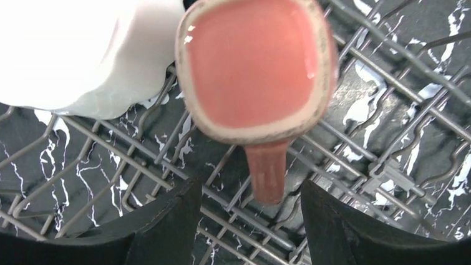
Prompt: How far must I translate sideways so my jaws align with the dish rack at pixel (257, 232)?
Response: 0.005 m right.

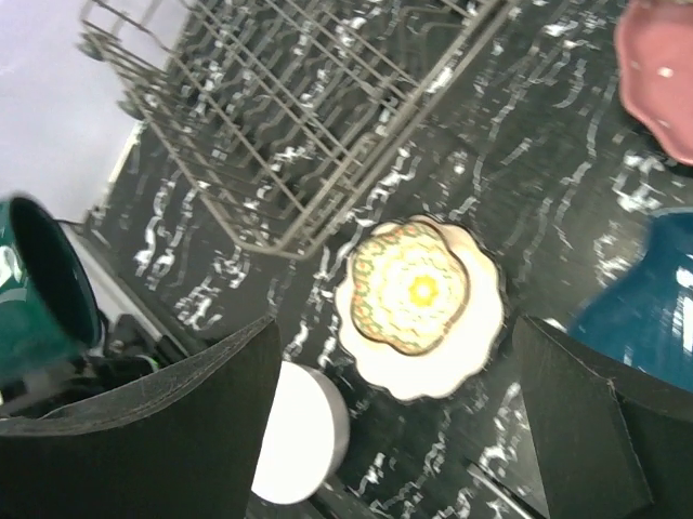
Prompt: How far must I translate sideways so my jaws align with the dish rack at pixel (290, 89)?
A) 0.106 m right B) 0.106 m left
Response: B

